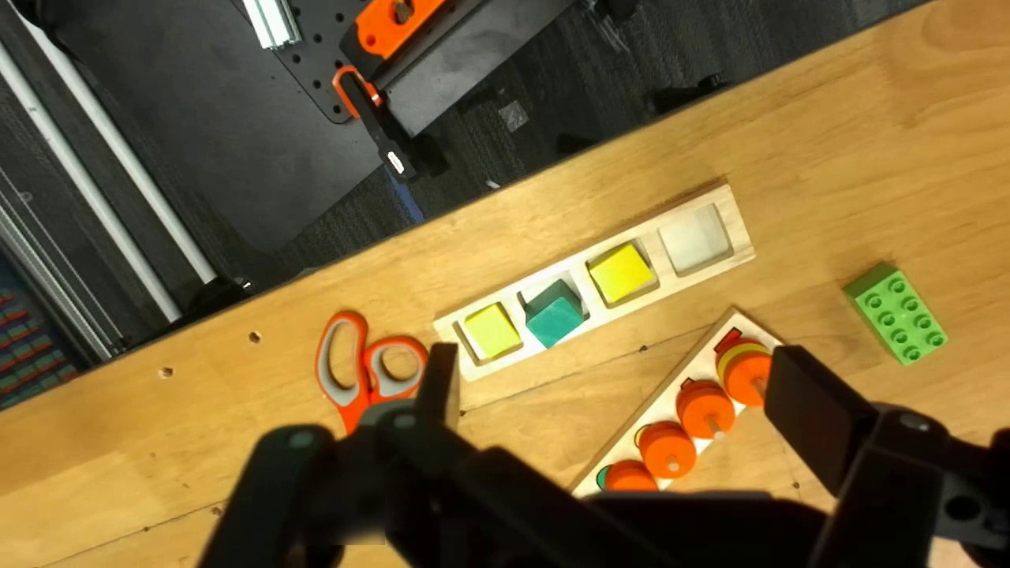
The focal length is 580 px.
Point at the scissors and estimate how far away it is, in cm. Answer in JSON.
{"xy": [376, 389], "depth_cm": 43.1}
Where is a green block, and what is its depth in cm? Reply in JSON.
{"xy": [885, 298], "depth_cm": 37.4}
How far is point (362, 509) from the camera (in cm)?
11.3
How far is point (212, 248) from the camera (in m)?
1.353
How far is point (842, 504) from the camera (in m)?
0.085
